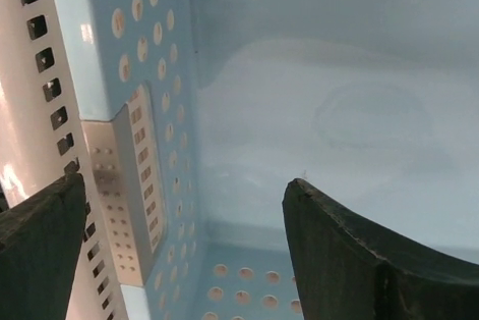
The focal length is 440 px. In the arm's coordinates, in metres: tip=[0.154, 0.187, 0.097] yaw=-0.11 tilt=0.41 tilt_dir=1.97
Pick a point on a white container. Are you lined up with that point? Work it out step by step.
White container: at (25, 58)
Spot straight below the gripper: (221, 84)
Offset right in the image ~ -0.042 m
Offset up in the image ~ 0.047 m
Image right, in the arm's axes = (cos(yaw), sin(yaw)) = (cos(-0.11), sin(-0.11)) = (0.994, -0.110)
Image up, in the arm's axes = (-sin(yaw), cos(yaw)) = (0.110, 0.994)
Move = offset right * image right + offset up * image up = -0.042 * (0.994, -0.110) + 0.047 * (0.110, 0.994) = (-0.037, 0.051) m
Goal = tip + move = (0.154, 0.187) + (-0.037, 0.051) = (0.117, 0.238) m
Length of the move = sqrt((-0.037)**2 + 0.051**2) = 0.063 m
Lined up (within 0.02 m)? 0.063 >= 0.02, so no
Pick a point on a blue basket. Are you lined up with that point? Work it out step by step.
Blue basket: at (376, 89)
Spot straight below the gripper: (221, 84)
Offset right in the image ~ 0.075 m
Offset up in the image ~ 0.006 m
Image right, in the arm's axes = (cos(yaw), sin(yaw)) = (cos(-0.11), sin(-0.11)) = (0.994, -0.110)
Image up, in the arm's axes = (-sin(yaw), cos(yaw)) = (0.110, 0.994)
Move = offset right * image right + offset up * image up = 0.075 * (0.994, -0.110) + 0.006 * (0.110, 0.994) = (0.075, -0.002) m
Goal = tip + move = (0.154, 0.187) + (0.075, -0.002) = (0.229, 0.185) m
Length of the move = sqrt(0.075**2 + (-0.002)**2) = 0.075 m
Lined up (within 0.02 m)? 0.075 >= 0.02, so no
